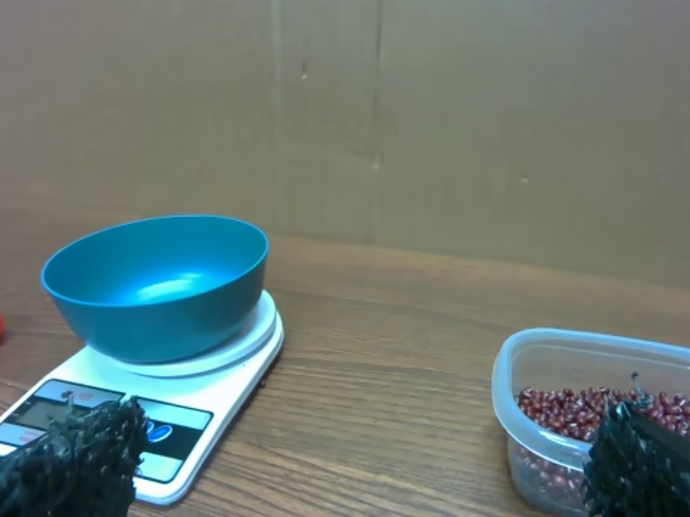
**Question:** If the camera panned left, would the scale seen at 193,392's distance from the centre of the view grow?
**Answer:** no

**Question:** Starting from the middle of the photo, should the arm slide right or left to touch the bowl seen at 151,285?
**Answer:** left

